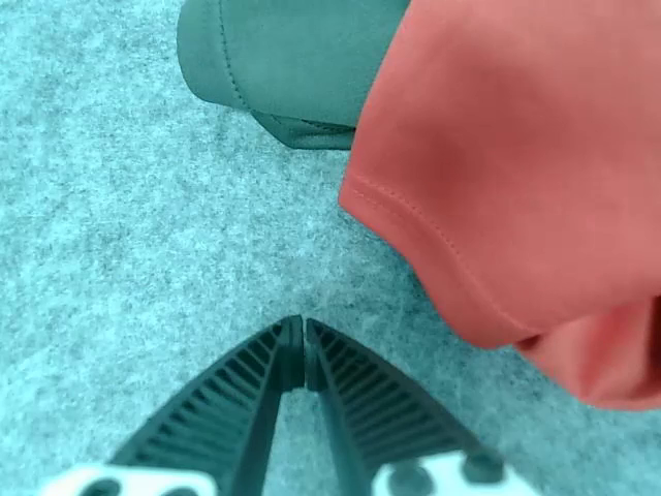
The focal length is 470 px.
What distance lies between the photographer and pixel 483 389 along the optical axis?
0.153 meters

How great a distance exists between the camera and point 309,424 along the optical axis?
147mm

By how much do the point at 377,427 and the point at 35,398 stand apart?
4.54 inches

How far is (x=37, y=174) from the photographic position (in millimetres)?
165

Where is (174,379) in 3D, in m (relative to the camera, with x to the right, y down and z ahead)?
(-0.049, 0.041, 0.148)

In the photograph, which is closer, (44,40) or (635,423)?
(635,423)

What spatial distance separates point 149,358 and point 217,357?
21 mm

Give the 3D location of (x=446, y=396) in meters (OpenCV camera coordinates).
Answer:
(0.038, 0.048, 0.152)

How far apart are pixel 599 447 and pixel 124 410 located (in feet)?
0.494

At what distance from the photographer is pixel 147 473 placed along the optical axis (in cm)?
7.3

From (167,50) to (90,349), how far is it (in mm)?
115

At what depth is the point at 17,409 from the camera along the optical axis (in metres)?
0.143

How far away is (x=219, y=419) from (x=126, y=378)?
71mm

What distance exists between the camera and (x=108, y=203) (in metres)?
0.163

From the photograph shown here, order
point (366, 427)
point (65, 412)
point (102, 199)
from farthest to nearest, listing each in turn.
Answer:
point (102, 199), point (65, 412), point (366, 427)

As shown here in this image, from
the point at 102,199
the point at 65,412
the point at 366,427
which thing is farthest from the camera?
the point at 102,199

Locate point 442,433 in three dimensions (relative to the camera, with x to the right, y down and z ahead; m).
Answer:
(0.021, 0.034, 0.086)

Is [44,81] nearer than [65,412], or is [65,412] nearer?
[65,412]

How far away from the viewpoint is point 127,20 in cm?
18.5

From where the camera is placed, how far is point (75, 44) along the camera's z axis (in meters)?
0.180

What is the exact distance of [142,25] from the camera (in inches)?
7.27

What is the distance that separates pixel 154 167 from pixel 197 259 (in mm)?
38
